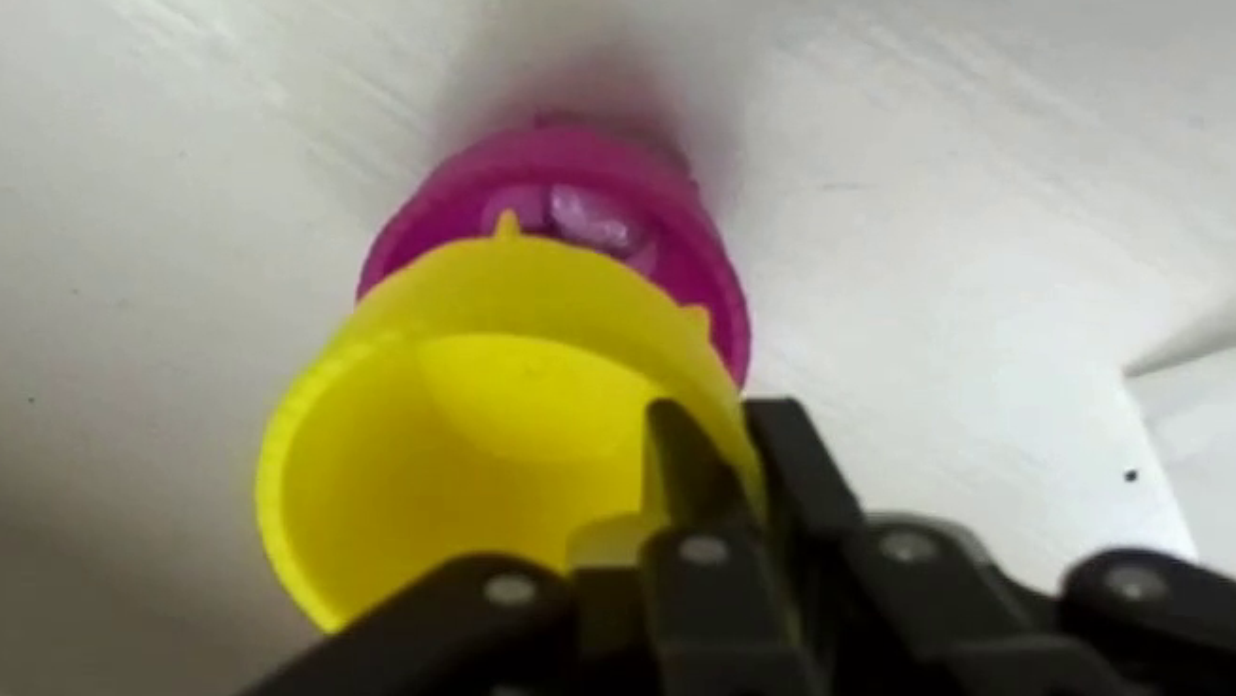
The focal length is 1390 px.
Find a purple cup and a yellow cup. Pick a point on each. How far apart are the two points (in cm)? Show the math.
Purple cup: at (596, 191), depth ≈ 19.6 cm
Yellow cup: at (369, 490), depth ≈ 18.4 cm
Gap in the image plane ≈ 5.1 cm
Depth gap = 19.6 - 18.4 = 1.2 cm
Straight-line distance = √(gap in the image plane² + depth gap²) = √(5.1² + 1.2²) = 5.2 cm
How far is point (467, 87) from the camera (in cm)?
21.8
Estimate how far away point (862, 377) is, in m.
0.235
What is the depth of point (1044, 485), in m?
0.240
